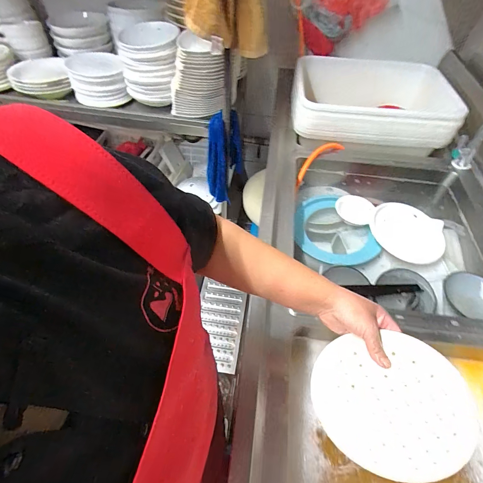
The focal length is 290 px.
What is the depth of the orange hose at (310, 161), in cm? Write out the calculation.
Endpoints: (296, 186), (342, 145)
True size ≈ 19.8 cm
Apparent size = √((342 - 296)² + (186 - 145)²) = 62 px
Depth = focal length × true size / apparent size = 290 × 19.8 / 62 = 92.6 cm
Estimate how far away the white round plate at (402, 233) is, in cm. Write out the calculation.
Endpoints: (372, 217), (445, 251)
True size ≈ 22.0 cm
Apparent size = √((445 - 372)² + (251 - 217)²) = 81 px
Depth = focal length × true size / apparent size = 290 × 22.0 / 81 = 78.8 cm
